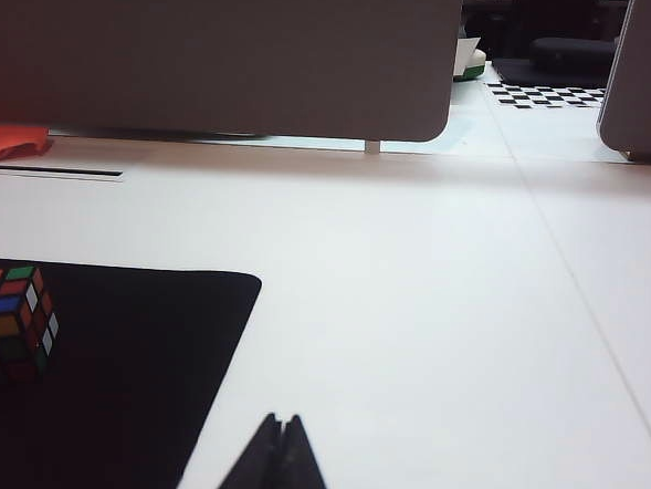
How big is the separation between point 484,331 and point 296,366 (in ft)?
0.488

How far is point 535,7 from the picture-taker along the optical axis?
274.6 cm

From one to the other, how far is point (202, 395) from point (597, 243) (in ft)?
1.334

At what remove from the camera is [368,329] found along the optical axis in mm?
392

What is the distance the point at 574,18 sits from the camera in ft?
8.479

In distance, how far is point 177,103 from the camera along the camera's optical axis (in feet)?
2.380

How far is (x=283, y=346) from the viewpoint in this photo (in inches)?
14.78

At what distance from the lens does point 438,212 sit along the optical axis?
565mm

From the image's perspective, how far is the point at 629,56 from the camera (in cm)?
61.7

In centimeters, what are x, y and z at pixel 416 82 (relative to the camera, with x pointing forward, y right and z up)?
(66.1, 12.0, 21.4)

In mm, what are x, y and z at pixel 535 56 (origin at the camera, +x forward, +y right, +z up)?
(1172, 491, 438)

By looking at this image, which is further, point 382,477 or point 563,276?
point 563,276

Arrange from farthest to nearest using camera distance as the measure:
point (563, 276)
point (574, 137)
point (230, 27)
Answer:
point (574, 137)
point (230, 27)
point (563, 276)

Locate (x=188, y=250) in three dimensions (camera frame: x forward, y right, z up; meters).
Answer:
(0.496, -0.135, -0.006)

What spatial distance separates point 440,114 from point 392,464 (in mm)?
507

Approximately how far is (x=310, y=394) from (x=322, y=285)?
0.409ft

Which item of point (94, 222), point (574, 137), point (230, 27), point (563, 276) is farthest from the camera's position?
point (574, 137)

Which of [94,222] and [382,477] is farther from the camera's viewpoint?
[94,222]

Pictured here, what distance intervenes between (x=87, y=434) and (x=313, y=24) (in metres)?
0.531

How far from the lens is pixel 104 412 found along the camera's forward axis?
1.047ft

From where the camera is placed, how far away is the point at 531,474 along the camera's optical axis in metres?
0.284

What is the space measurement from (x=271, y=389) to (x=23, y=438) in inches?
5.84

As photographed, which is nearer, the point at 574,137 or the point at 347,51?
the point at 347,51
